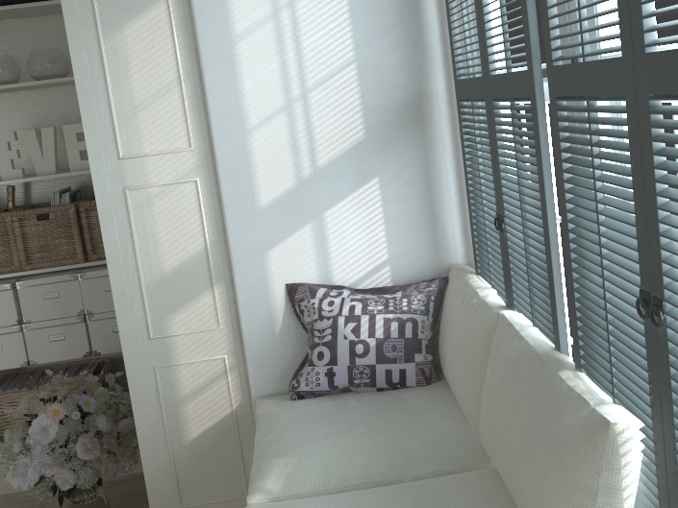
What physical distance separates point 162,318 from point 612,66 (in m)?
1.94

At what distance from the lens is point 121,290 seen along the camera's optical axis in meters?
2.86

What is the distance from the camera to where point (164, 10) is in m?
2.72

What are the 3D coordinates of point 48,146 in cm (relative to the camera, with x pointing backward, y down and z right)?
(-385, -48, -129)

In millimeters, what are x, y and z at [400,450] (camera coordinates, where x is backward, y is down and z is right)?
(-2245, 514, 162)

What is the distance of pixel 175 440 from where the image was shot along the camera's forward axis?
2.97 meters

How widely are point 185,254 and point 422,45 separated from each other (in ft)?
3.42

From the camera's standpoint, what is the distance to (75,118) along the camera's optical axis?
4.07 metres

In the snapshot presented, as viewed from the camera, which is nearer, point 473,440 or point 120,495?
point 473,440

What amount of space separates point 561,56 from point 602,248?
0.39 m

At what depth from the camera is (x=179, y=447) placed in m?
2.97

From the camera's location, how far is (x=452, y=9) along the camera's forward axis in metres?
2.47

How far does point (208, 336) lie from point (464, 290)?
2.93 feet

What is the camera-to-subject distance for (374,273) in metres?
2.87

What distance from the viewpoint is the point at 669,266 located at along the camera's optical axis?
1.25m

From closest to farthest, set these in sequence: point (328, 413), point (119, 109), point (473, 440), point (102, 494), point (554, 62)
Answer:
point (554, 62) < point (473, 440) < point (328, 413) < point (119, 109) < point (102, 494)

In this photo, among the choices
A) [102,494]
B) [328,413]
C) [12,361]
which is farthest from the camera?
[12,361]

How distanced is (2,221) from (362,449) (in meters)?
2.30

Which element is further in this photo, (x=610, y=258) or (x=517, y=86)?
(x=517, y=86)

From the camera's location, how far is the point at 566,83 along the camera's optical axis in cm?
155

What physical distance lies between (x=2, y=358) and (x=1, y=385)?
14.9 inches

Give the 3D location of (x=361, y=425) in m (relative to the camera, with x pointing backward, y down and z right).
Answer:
(-2.43, 0.49, 0.06)

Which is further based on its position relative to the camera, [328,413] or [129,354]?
[129,354]
